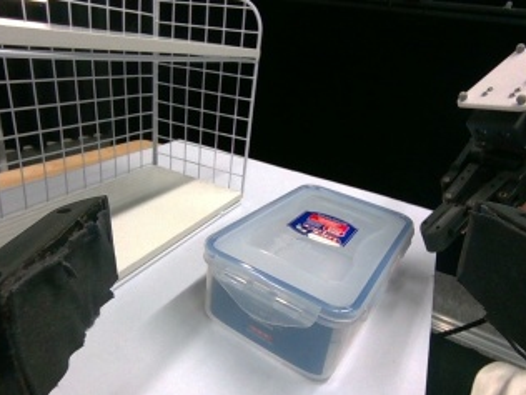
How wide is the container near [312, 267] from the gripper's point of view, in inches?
It measures about 4.8 in.
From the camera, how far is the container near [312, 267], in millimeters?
Somewhere near 257 mm.
